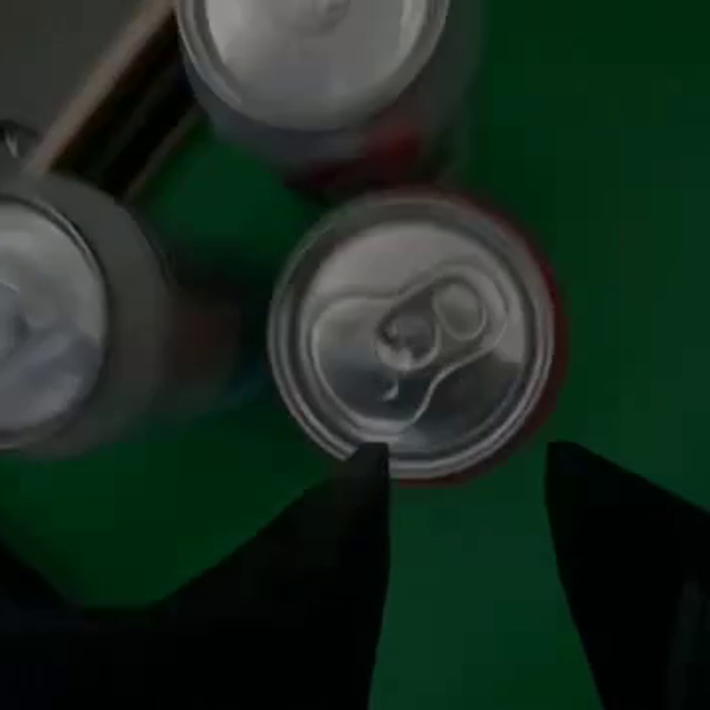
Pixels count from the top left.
(1) In a horizontally flipped copy of this photo, which side of the silver can near (0, 314) would the red-sided can near (415, 330) be on: right or left?
A) right B) left
Solution: B) left
(2) To find the silver can near (0, 314) in a copy of this photo flipped top-to-bottom, should you look on the left or right?
A) left B) right
Solution: A) left
